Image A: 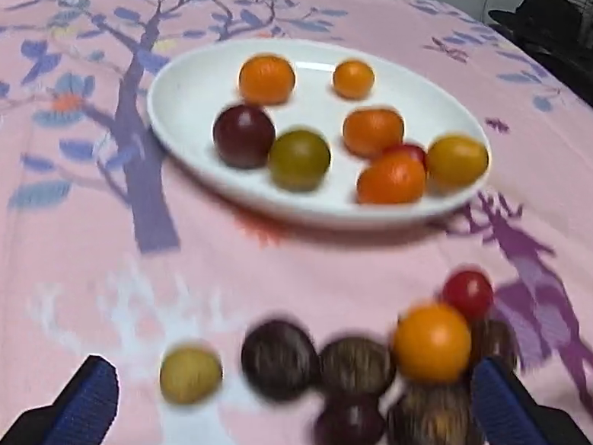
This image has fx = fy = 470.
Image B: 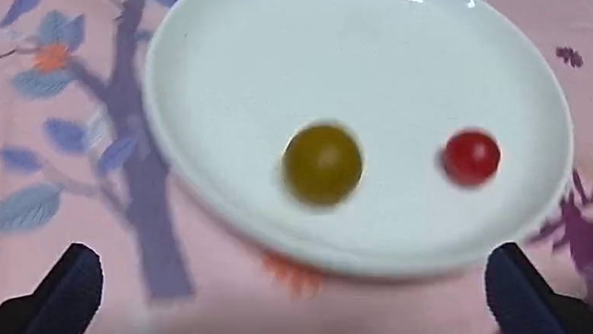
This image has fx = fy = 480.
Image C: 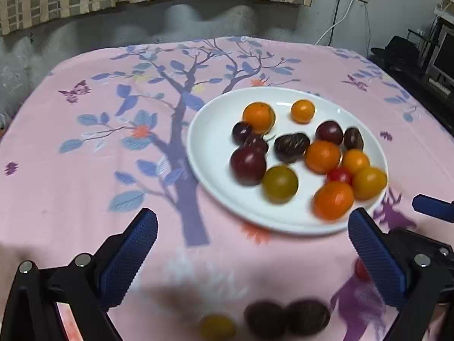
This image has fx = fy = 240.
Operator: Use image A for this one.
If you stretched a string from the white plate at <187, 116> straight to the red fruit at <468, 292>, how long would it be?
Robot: 22.9 cm
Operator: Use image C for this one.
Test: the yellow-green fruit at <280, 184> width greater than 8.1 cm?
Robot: no
